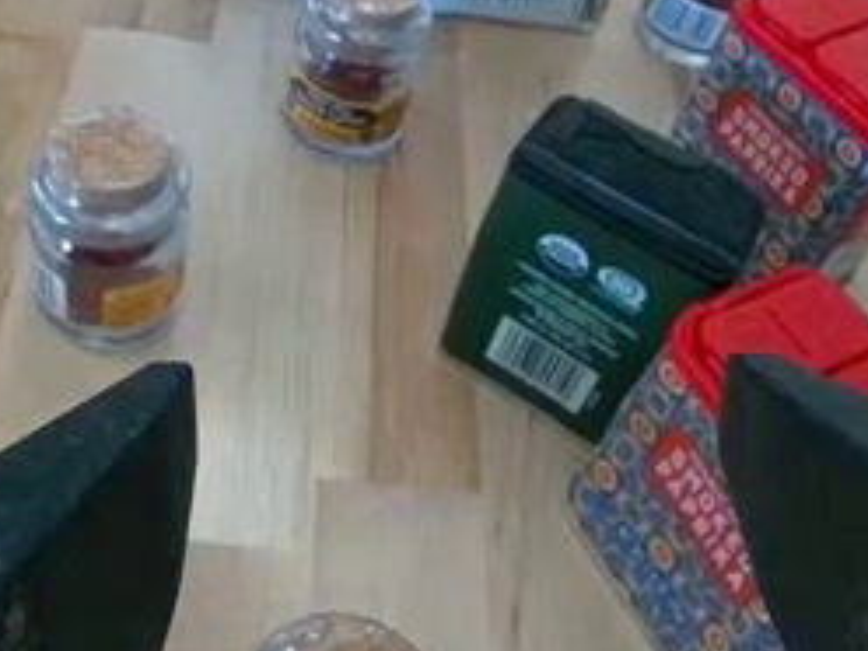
- From the camera's view, which side of the small jar at 106,187 faces away from the green jar at 621,229, right or left, so a sideways reach there won't hit the green jar at 621,229?
= left
- If the small jar at 106,187 tows the green jar at 621,229 behind it, which way is the pair heading in the image, left or right?
= left
